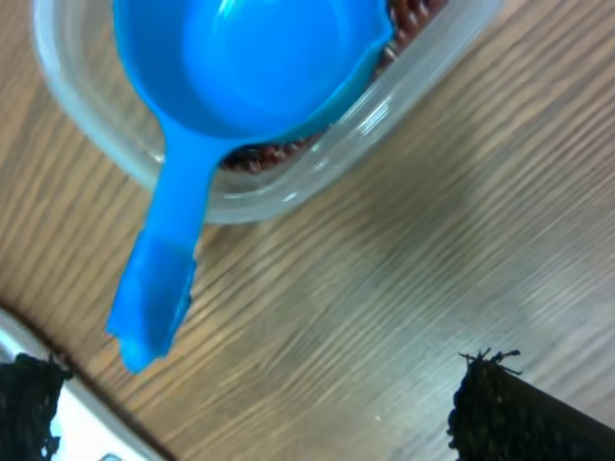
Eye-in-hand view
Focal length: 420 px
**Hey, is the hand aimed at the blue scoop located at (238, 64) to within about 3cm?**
no

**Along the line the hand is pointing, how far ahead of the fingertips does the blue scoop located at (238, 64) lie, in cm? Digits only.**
11.1

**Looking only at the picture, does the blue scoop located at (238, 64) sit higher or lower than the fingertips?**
higher

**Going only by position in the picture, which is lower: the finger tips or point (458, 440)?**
point (458, 440)

